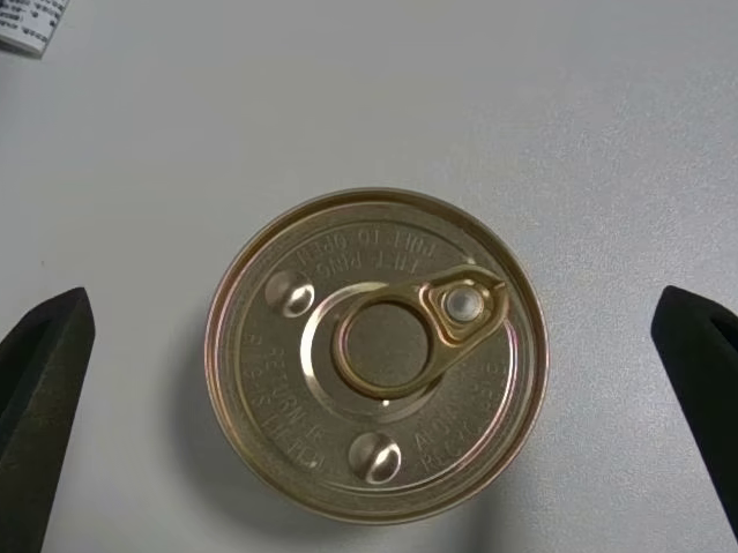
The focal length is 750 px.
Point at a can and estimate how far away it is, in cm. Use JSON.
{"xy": [374, 344], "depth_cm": 15.0}
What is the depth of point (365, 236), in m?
0.157
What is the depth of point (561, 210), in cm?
20.3
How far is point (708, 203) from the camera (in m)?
0.199
